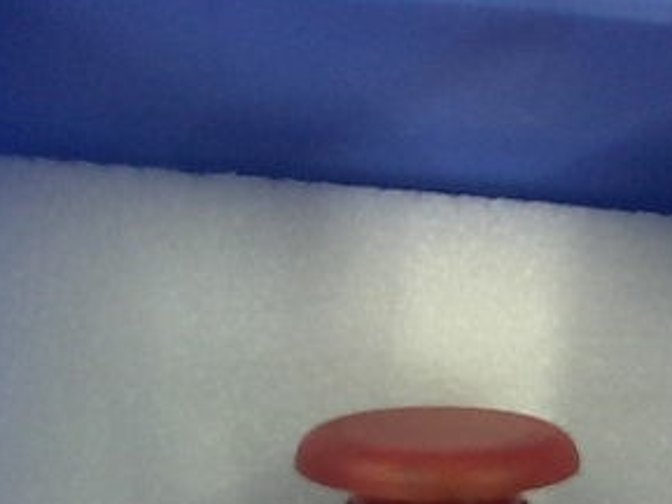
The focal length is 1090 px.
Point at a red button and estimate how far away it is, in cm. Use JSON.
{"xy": [425, 472], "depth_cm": 14.2}
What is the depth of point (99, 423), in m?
0.173
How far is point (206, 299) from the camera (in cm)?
17.2
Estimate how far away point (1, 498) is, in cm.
17.4
